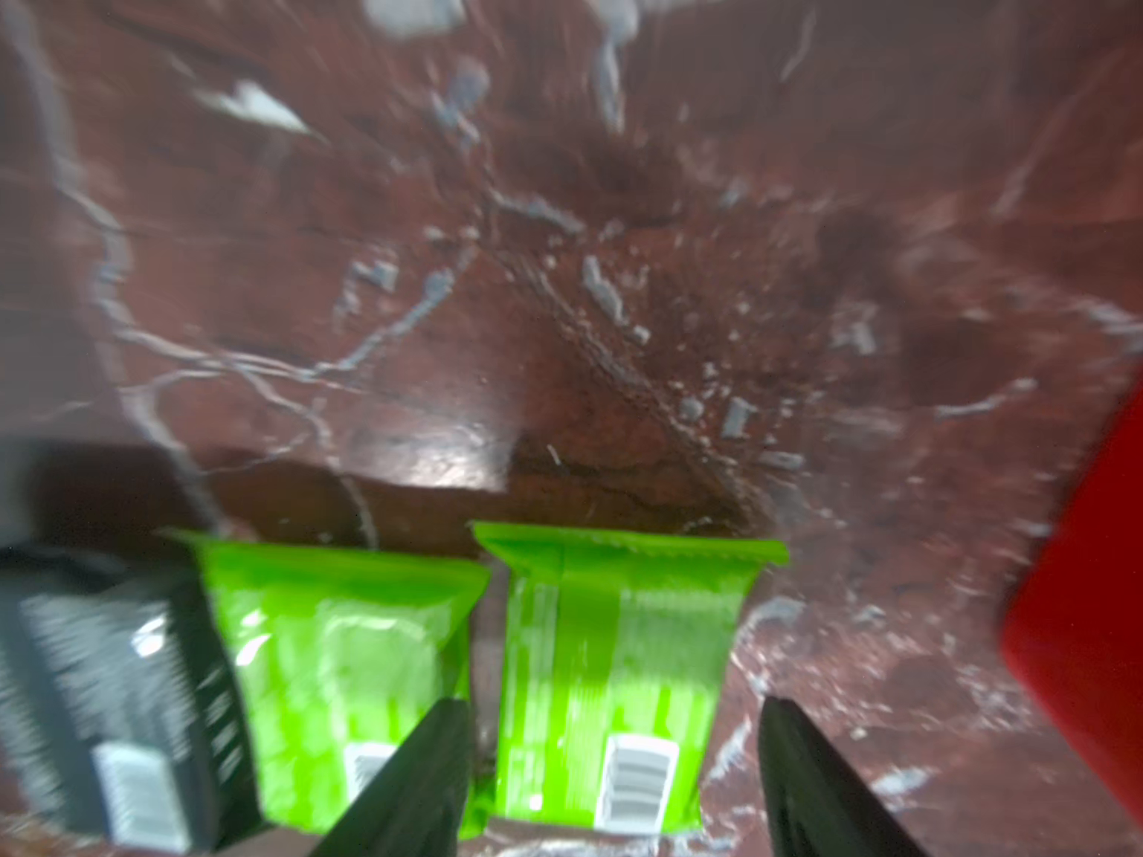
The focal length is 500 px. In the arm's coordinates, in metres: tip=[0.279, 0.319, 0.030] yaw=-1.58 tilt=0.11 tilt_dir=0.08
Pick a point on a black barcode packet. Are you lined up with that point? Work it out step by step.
Black barcode packet: at (81, 642)
Where the gripper would land: (614, 713)
Offset right in the picture ≈ -0.097 m
Offset up in the picture ≈ 0.016 m
Picture right, in the arm's axes = (cos(yaw), sin(yaw)) = (cos(-1.58), sin(-1.58)) = (-0.009, -1.000)
Picture up, in the arm's axes = (-sin(yaw), cos(yaw)) = (1.000, -0.009)
Move = offset right × picture right + offset up × picture up = -0.097 × (-0.009, -1.000) + 0.016 × (1.000, -0.009) = (0.017, 0.097) m
Target = tip + move = (0.279, 0.319) + (0.017, 0.097) = (0.296, 0.416) m
Distance to move = √(0.017² + 0.097²) = 0.098 m
Lined up (within 0.02 m)? 0.098 ≥ 0.02, so no
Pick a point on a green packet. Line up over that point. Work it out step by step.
Green packet: at (621, 615)
Where the gripper would land: (614, 713)
Offset right in the picture ≈ 0.001 m
Offset up in the picture ≈ 0.021 m
Picture right, in the arm's axes = (cos(yaw), sin(yaw)) = (cos(-1.58), sin(-1.58)) = (-0.009, -1.000)
Picture up, in the arm's axes = (-sin(yaw), cos(yaw)) = (1.000, -0.009)
Move = offset right × picture right + offset up × picture up = 0.001 × (-0.009, -1.000) + 0.021 × (1.000, -0.009) = (0.021, -0.001) m
Target = tip + move = (0.279, 0.319) + (0.021, -0.001) = (0.300, 0.318) m
Distance to move = √(0.021² + (-0.001)²) = 0.021 m
Lined up to begin with (within 0.02 m)? 0.021 ≥ 0.02, so no
